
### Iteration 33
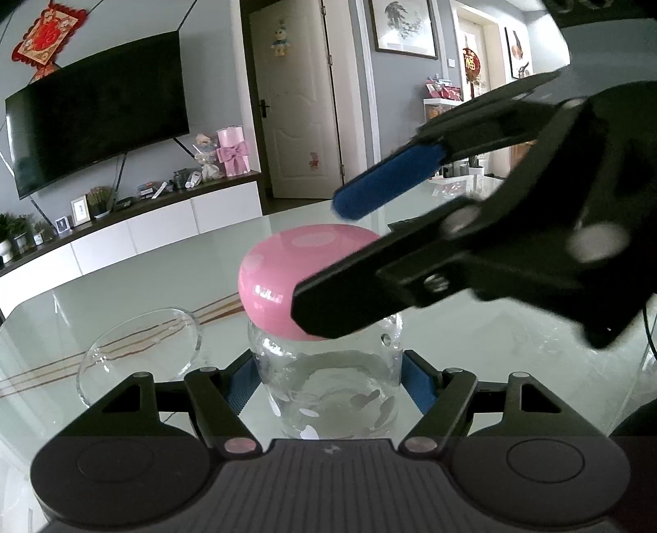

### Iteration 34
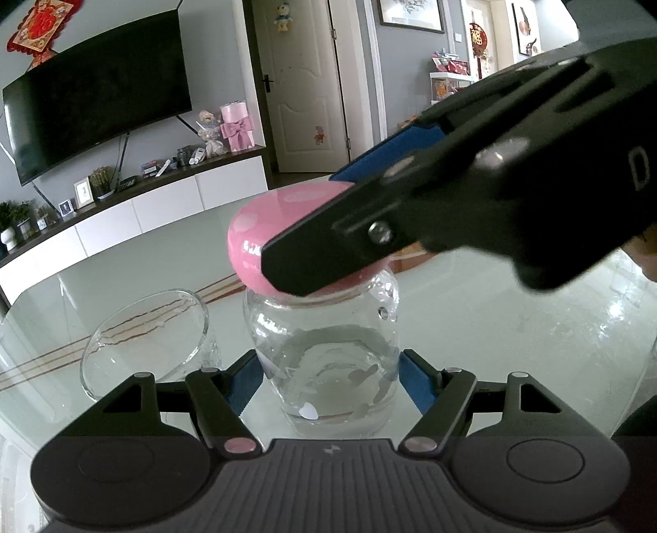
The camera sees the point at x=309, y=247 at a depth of 89 millimetres.
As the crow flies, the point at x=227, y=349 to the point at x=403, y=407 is 148 millimetres.
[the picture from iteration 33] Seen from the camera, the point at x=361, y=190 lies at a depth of 141 millimetres.
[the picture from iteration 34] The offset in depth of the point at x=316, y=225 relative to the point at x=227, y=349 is -158 millimetres.
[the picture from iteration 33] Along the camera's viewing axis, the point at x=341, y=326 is 93 millimetres out.
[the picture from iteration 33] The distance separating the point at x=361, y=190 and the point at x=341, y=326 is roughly 76 millimetres.
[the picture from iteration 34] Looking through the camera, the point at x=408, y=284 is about 286 millimetres away.
